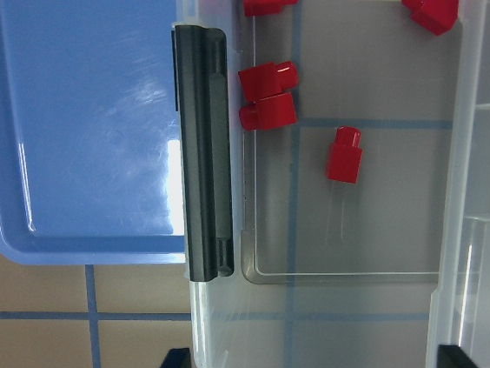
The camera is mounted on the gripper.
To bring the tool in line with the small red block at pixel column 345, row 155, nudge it right.
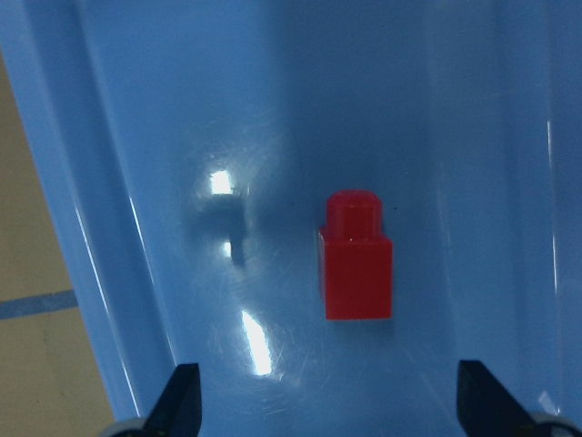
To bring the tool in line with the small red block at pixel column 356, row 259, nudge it right.
